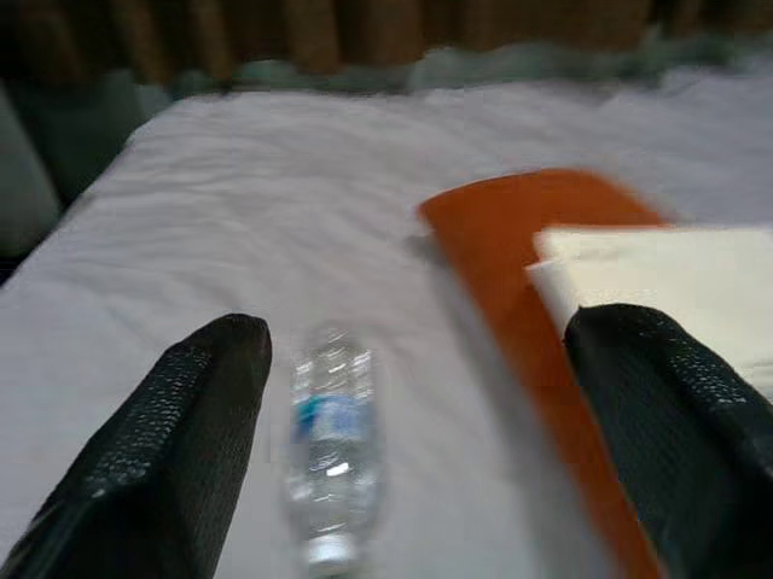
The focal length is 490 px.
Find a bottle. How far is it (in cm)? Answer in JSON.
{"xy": [333, 483], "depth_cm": 33.3}
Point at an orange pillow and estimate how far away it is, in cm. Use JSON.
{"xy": [484, 222], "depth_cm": 48.7}
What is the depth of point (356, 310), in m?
0.51
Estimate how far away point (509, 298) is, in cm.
40.9
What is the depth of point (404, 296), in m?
0.53
